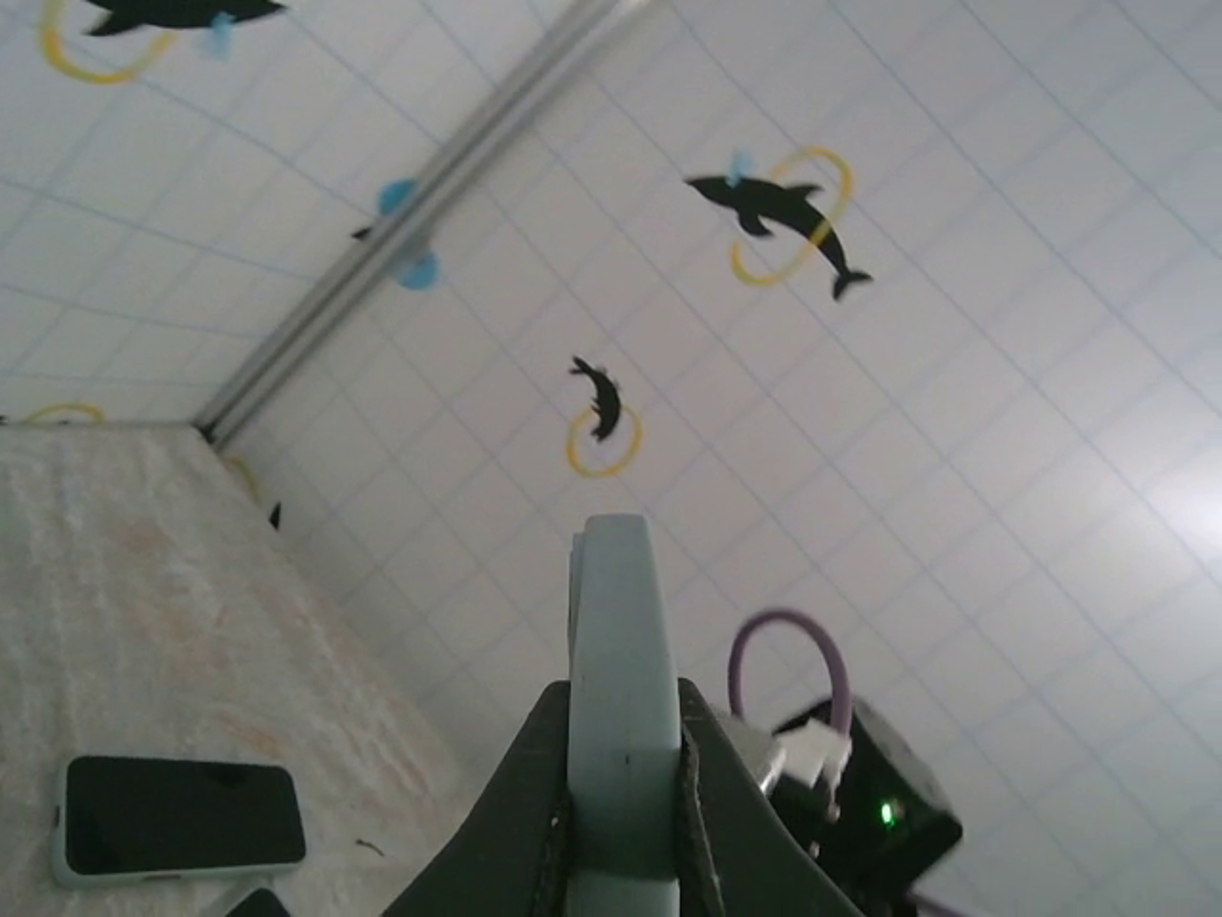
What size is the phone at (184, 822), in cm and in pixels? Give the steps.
Actual span: about 14.5 cm
Edge pixels: (56, 822), (300, 822)
Span in pixels = 300 - 56 = 244 px
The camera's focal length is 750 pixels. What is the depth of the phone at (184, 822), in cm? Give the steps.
Depth = focal length * actual span / span in pixels = 750 * 14.5 / 244 = 44.6 cm
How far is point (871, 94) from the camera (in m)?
0.663
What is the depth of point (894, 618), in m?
0.689
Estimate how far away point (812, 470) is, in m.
0.695
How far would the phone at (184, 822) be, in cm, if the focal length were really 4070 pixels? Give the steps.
Depth = focal length * actual span / span in pixels = 4070 * 14.5 / 244 = 241.9 cm
